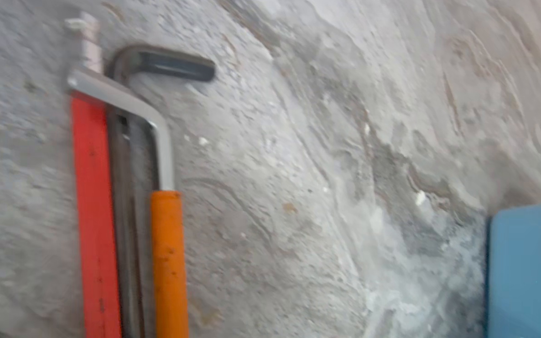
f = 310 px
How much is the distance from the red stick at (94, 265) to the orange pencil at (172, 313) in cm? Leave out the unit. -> 3.0
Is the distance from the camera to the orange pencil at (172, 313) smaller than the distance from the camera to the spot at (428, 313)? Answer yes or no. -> Yes.
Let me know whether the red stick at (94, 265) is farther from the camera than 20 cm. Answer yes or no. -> No.
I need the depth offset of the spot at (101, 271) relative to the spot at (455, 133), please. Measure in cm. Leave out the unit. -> -17.5
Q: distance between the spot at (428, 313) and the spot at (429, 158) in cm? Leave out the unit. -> 10.1
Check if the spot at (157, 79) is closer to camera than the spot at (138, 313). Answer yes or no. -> No.
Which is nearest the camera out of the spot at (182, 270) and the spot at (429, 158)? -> spot at (182, 270)
